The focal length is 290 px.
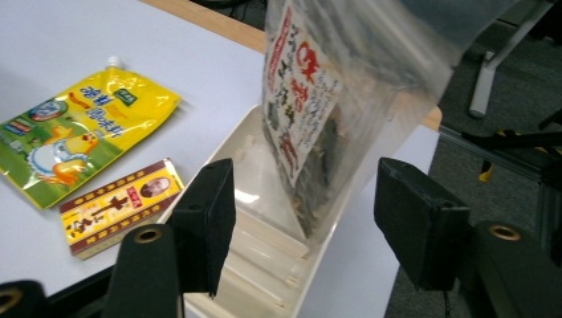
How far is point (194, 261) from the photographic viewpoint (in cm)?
7.1

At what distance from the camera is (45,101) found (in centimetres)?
39.0

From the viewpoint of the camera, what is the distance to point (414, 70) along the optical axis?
0.382ft

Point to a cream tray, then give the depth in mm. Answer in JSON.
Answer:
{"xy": [265, 253], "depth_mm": 304}

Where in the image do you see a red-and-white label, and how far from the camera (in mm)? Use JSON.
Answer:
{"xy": [318, 100], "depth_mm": 196}

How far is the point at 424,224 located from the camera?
0.071 m

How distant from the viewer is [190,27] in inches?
19.52

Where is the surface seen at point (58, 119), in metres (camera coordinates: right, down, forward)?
(-0.271, -0.048, 0.350)

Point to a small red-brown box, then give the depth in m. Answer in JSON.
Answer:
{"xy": [121, 204], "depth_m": 0.301}

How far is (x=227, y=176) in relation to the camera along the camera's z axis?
0.289ft

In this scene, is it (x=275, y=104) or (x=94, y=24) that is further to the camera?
(x=94, y=24)

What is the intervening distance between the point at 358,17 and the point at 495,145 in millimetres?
1358

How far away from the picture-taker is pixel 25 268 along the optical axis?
285 mm

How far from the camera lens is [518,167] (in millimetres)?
1196

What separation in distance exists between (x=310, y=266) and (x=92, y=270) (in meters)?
0.220

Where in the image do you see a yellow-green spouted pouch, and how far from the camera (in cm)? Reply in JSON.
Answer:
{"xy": [72, 133], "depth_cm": 34.4}

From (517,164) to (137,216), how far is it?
1.453 metres

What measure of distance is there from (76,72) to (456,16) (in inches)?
19.36

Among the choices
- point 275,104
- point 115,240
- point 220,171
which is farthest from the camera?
point 115,240

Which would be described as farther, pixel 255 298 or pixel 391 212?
pixel 255 298

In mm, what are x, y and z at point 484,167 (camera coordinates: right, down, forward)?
(860, 35, 1207)
